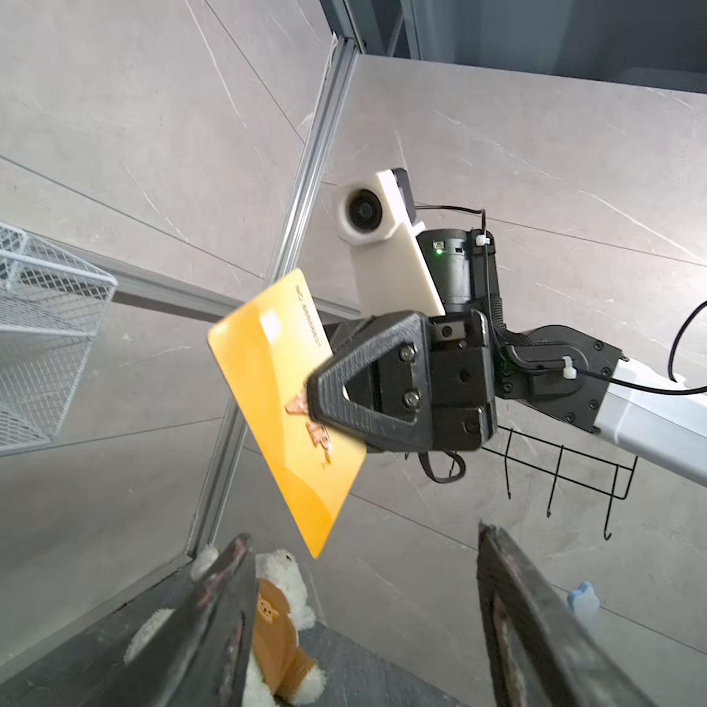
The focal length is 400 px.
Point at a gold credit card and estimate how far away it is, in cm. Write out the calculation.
Location: (271, 347)
Edge pixels: (251, 300), (346, 496)
Span in pixels = sqrt((346 - 251)**2 + (496 - 300)**2) = 218 px
Actual span ~ 7.9 cm
Distance from the camera = focal length * actual span / span in pixels = 400 * 7.9 / 218 = 14.5 cm
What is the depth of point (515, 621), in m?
0.073
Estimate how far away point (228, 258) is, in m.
0.628
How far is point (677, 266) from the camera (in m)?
0.614
